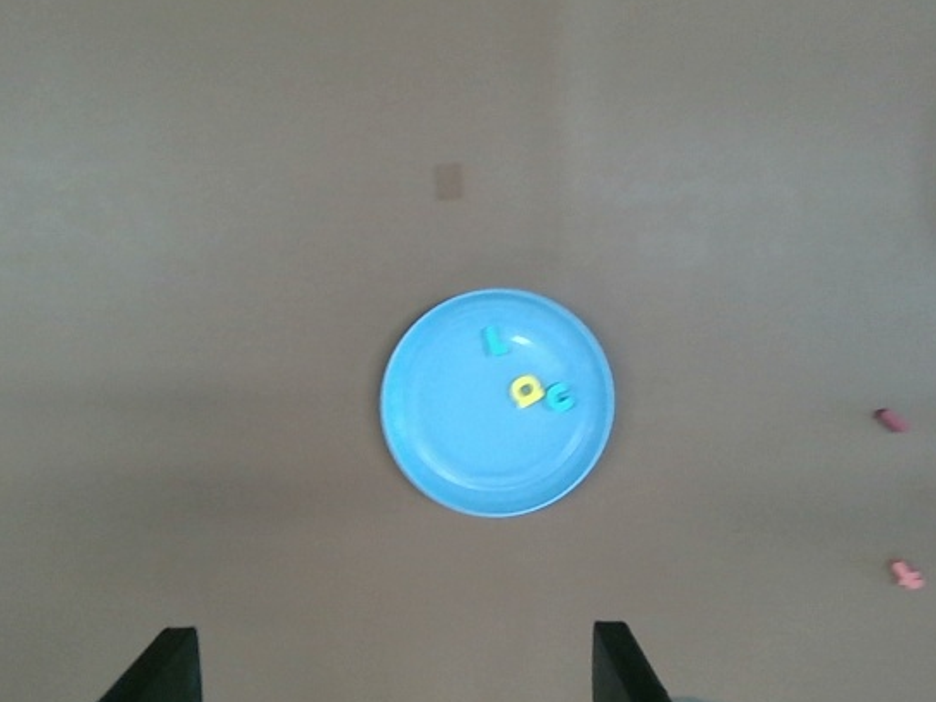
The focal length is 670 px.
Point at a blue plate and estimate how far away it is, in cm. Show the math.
Position in the image: (496, 398)
Edges: (415, 484), (578, 321)
Size in the image = √((578 − 415)² + (484 − 321)²) = 231 px
True size ≈ 19.9 cm
Distance from the camera = focal length × true size ÷ size in the image = 670 × 19.9 ÷ 231 = 57.7 cm
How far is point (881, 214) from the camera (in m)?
0.569
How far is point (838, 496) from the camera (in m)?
0.608
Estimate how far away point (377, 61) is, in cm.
55.0
